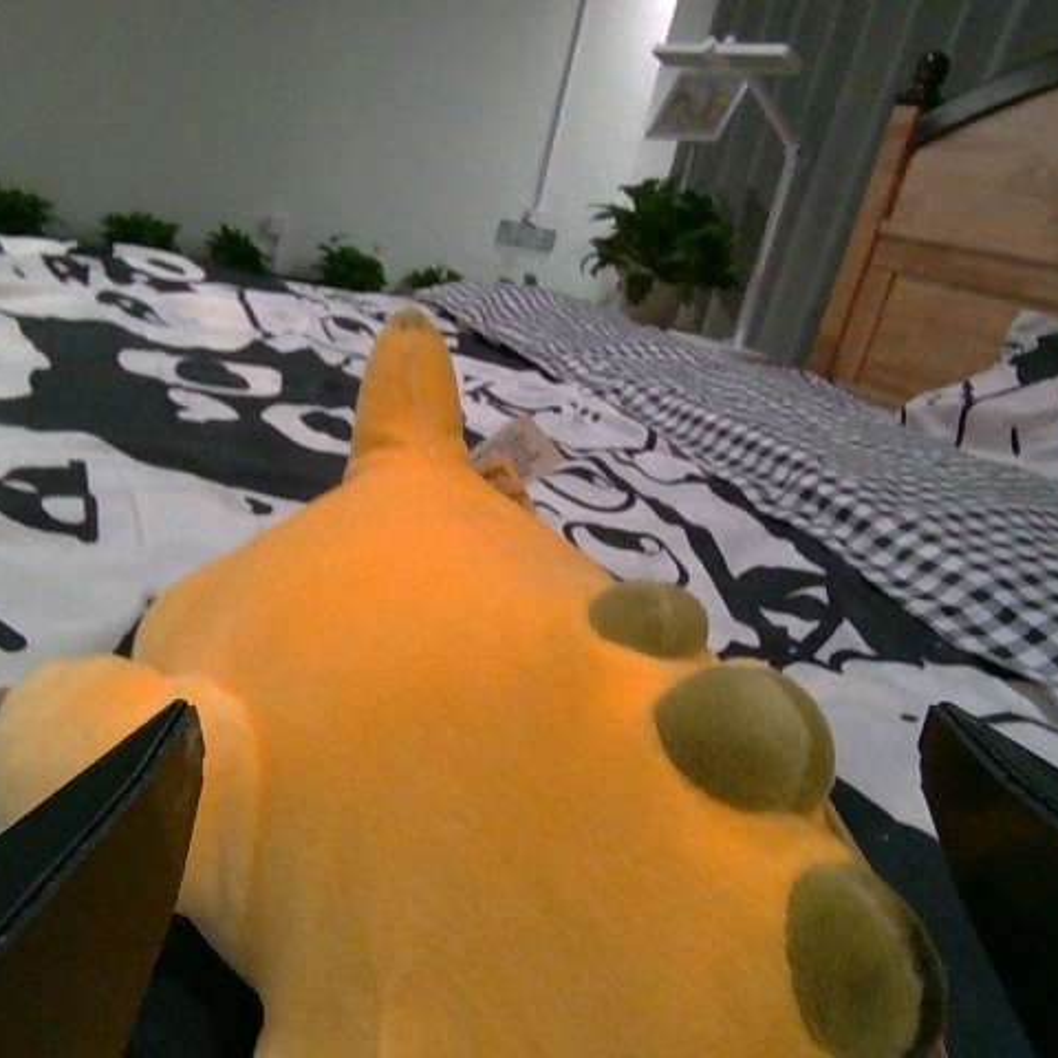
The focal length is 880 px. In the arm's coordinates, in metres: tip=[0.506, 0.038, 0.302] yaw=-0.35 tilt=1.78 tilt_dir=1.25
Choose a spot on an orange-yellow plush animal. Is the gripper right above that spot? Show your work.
Orange-yellow plush animal: pixel (437, 726)
Where the gripper would land: (505, 956)
Error right in the picture: about -0.012 m
Error up in the picture: about 0.032 m
Picture right, in the arm's axes = (cos(yaw), sin(yaw)) = (cos(-0.35), sin(-0.35)) = (0.939, -0.343)
Picture up, in the arm's axes = (-sin(yaw), cos(yaw)) = (0.343, 0.939)
Move = error right * picture right + error up * picture up = -0.012 * (0.939, -0.343) + 0.032 * (0.343, 0.939) = (0.000, 0.034) m
Goal = tip + move = (0.506, 0.038) + (0.000, 0.034) = (0.506, 0.072) m
Length of the move = sqrt(0.000^2 + 0.034^2) = 0.034 m
Lined up (within 0.02 m)? 0.034 >= 0.02, so no
